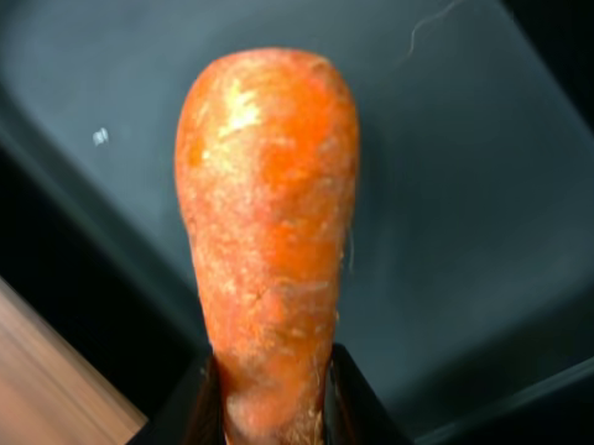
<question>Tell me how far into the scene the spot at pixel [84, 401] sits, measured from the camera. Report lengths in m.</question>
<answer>0.210 meters</answer>
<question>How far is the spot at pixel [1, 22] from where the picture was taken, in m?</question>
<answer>0.149 meters</answer>
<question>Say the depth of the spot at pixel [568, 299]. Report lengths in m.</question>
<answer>0.156 meters</answer>
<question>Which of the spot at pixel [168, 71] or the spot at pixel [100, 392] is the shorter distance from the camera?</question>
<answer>the spot at pixel [168, 71]</answer>
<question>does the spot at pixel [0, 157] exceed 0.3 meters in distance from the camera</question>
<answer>no</answer>
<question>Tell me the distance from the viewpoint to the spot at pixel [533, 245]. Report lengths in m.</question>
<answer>0.151 meters</answer>
